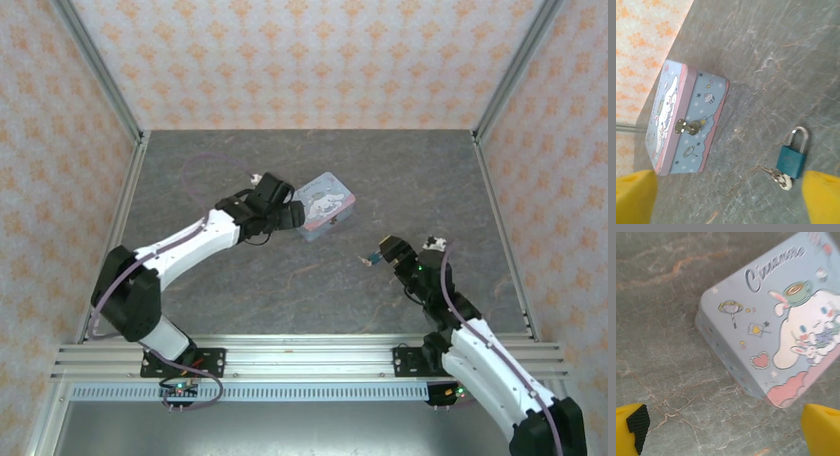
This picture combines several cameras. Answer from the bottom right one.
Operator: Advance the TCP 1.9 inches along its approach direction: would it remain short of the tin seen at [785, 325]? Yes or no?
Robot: Yes.
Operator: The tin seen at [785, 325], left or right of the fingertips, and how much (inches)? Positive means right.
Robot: 2.3
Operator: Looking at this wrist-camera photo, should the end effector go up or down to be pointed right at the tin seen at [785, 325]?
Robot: up
